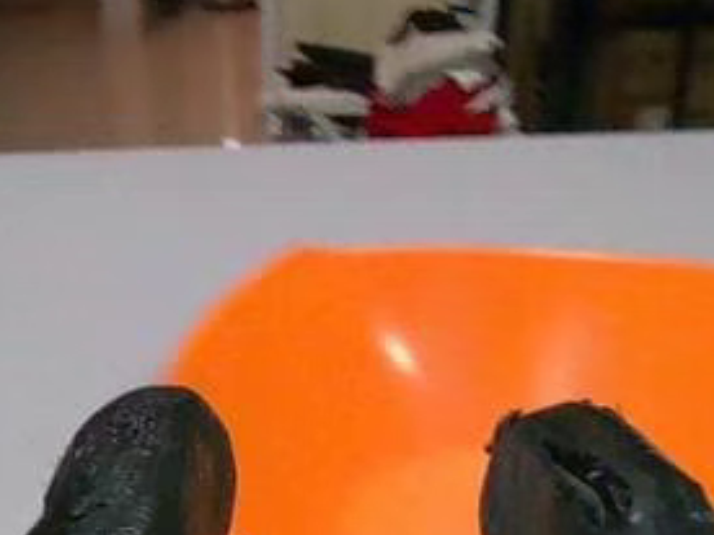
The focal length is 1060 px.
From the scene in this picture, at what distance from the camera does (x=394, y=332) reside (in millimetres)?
349

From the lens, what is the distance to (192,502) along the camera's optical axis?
0.08m

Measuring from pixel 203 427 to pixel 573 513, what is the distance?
31 mm

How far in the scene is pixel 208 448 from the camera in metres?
0.09

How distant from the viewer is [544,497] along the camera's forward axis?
0.273 ft

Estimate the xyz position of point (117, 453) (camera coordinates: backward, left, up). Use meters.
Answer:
(-0.080, 0.019, -0.015)

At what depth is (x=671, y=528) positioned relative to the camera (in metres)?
0.07

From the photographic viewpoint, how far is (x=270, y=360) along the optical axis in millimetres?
312

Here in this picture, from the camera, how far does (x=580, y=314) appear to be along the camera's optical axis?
352mm

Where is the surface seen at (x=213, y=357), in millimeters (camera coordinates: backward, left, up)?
(-293, 40, -26)

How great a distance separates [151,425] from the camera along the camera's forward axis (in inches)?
3.35

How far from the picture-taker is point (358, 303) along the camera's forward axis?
0.35 m

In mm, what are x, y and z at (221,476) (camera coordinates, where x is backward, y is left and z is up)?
(-88, 12, -18)
